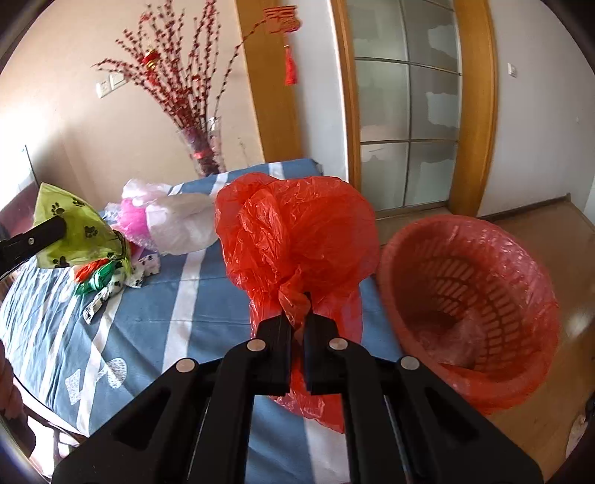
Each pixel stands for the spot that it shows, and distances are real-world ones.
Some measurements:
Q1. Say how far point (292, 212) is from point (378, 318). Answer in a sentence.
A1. They're about 0.137 m apart.

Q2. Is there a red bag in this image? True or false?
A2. True.

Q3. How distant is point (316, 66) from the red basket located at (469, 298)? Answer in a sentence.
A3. I'd say 0.888 m.

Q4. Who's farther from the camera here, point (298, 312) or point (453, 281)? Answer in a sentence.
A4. Point (453, 281) sits farther back.

